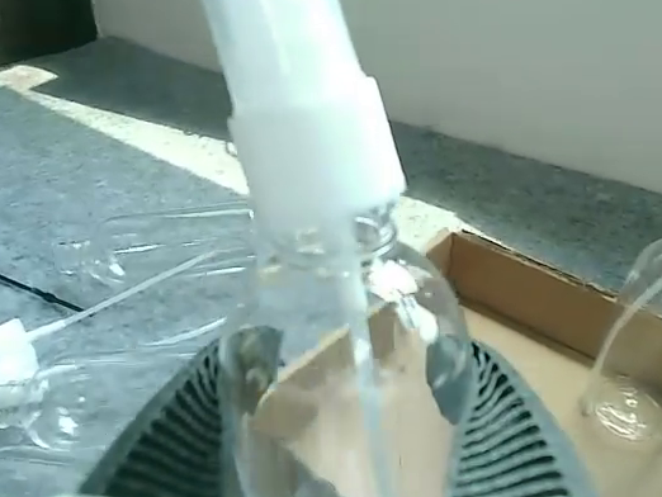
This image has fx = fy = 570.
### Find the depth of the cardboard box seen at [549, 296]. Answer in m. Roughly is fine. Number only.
0.28

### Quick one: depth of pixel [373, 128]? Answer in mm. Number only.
93

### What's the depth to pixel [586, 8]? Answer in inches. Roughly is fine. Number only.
15

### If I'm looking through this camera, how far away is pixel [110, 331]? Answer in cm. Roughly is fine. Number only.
31

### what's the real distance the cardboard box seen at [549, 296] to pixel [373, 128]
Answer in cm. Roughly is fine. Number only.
22

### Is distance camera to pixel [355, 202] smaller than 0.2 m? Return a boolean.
true

